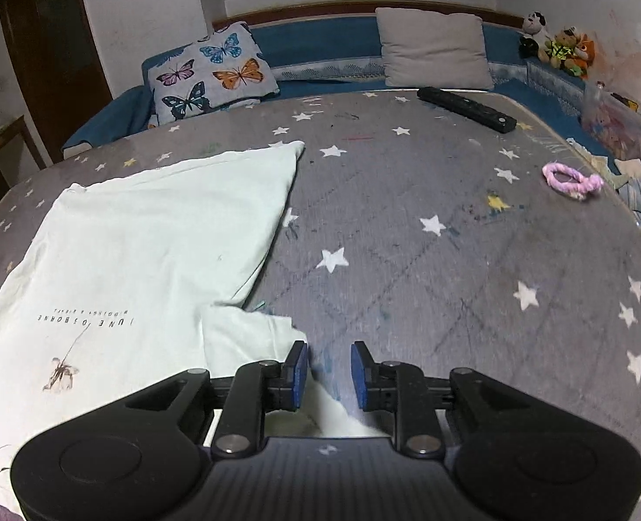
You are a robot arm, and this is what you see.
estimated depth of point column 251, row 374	3.5 in
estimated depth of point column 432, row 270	8.8 in
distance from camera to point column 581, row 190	9.8 in
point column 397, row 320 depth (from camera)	7.9 in
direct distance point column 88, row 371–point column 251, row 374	7.6 in
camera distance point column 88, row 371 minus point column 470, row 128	-7.5 in
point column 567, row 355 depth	6.3 in
